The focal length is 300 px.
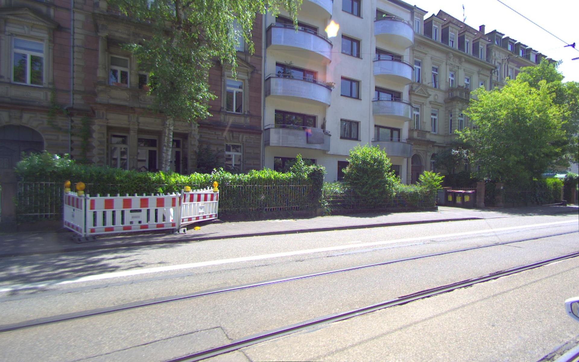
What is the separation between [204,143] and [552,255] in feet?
47.9

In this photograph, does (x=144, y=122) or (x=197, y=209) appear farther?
(x=144, y=122)

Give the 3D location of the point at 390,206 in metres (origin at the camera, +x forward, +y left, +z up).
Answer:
(15.55, -5.18, -1.16)

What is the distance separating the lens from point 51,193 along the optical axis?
844 centimetres

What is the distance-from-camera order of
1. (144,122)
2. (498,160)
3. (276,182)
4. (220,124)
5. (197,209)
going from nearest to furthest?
(197,209) < (276,182) < (144,122) < (220,124) < (498,160)

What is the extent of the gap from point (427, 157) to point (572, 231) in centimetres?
1746

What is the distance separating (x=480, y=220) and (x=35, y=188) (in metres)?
15.2

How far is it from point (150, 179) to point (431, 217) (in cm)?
1126

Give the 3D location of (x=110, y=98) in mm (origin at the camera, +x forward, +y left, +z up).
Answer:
(12482, 7631, 3406)

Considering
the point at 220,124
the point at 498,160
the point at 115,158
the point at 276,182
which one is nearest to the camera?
the point at 276,182

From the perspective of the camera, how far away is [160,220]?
832 cm

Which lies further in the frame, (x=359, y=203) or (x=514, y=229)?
(x=359, y=203)

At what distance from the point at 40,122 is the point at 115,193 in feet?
23.4

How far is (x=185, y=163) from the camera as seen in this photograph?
51.3ft

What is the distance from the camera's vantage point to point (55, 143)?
13.1m

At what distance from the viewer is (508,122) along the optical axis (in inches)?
822

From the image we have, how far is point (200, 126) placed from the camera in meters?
16.0

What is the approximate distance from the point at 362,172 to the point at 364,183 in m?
0.52

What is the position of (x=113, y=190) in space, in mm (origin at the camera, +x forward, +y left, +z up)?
(9207, 5535, -215)

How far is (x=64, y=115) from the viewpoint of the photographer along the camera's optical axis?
1323cm

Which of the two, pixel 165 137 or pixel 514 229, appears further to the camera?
pixel 165 137

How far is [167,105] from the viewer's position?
11.0 metres

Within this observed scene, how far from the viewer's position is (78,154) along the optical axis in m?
13.4
